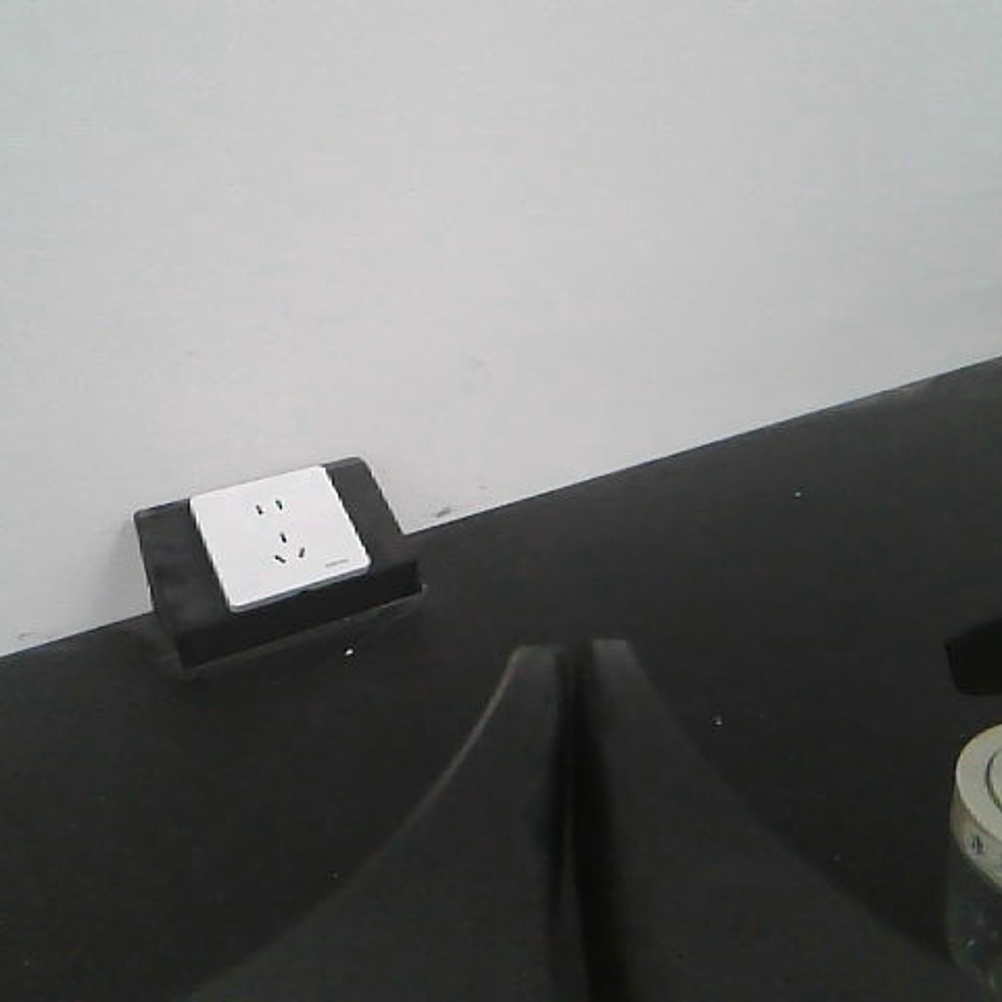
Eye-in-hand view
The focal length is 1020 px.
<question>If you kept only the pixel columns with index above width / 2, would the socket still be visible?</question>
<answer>No.</answer>
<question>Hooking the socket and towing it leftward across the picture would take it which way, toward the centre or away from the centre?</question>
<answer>Away from the centre.</answer>
